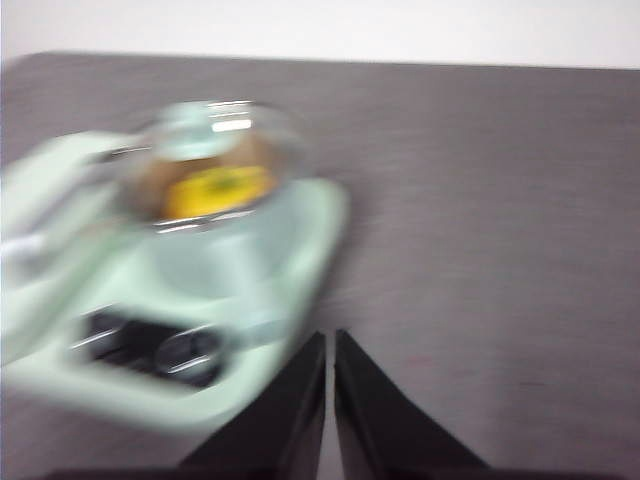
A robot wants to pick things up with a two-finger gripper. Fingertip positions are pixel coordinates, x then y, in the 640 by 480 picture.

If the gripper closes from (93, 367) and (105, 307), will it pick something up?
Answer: Yes

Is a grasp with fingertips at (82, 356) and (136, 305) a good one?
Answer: Yes

